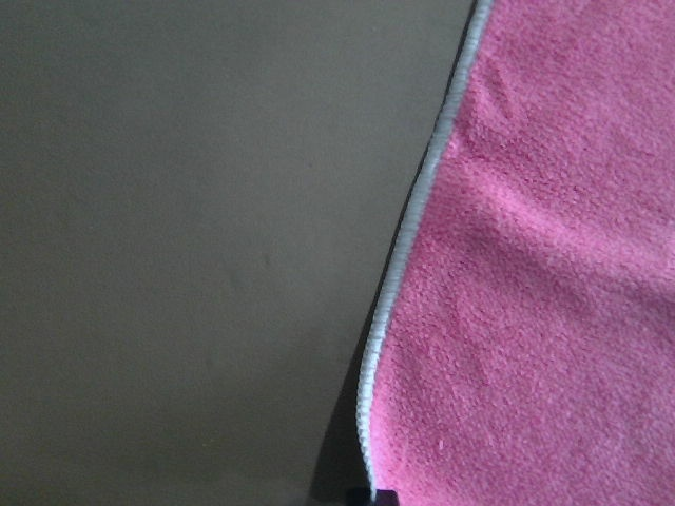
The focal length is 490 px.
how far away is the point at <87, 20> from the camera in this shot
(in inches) 7.1 in or so.
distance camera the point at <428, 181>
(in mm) Looks like 185 mm.
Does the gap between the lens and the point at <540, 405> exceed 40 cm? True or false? False.
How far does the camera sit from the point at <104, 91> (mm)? Its depth is about 179 mm.
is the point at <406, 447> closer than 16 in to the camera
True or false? True.
